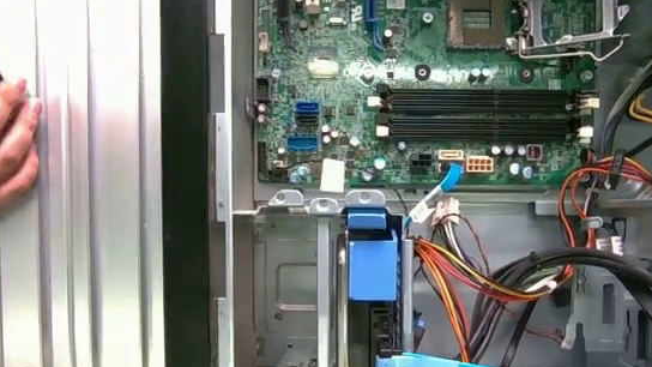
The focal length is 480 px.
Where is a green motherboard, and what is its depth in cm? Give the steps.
Position in the image: (391, 77)
Endpoints: (257, 63), (593, 63)
Span in the image = 593 − 257 = 336 px
Physical span ≈ 24.5 cm
Distance = focal length × physical span ÷ span in the image = 480 × 24.5 ÷ 336 = 35.0 cm
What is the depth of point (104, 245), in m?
0.370
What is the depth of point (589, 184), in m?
0.345
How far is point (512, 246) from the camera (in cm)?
36.1
